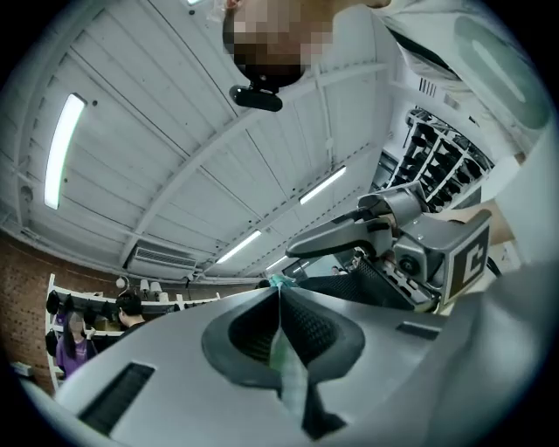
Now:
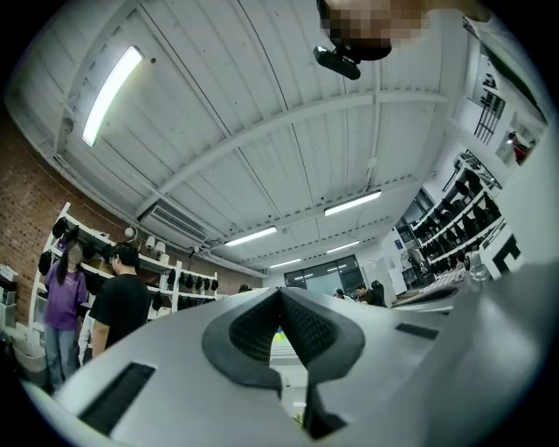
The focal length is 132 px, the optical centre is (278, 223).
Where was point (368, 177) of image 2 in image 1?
[330, 157]
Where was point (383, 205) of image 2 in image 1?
[351, 178]
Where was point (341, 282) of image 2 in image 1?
[337, 260]
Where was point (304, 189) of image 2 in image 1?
[274, 186]
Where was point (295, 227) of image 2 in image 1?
[277, 224]
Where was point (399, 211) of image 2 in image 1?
[368, 178]
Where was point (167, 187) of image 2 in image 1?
[142, 225]
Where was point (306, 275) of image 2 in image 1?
[302, 265]
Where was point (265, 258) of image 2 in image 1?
[259, 263]
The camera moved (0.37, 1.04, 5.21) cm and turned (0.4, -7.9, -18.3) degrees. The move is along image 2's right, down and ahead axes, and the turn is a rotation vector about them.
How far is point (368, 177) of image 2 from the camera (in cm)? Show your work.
Same point in image 1: (330, 157)
Lens distortion: too large to triangulate
Depth: about 220.7 cm
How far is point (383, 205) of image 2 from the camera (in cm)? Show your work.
Same point in image 1: (351, 178)
Lens distortion: too large to triangulate
Depth: about 325.1 cm
